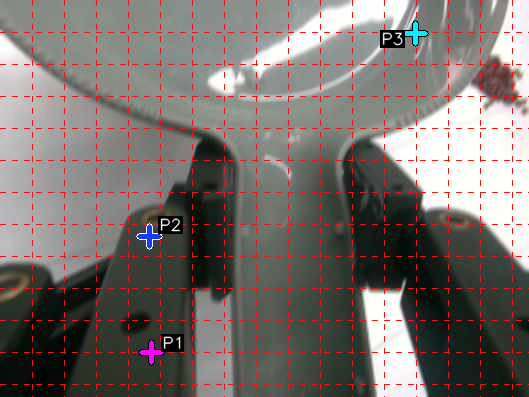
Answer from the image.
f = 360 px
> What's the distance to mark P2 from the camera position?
72 mm
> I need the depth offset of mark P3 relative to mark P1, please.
91 mm
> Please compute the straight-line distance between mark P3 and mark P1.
145 mm
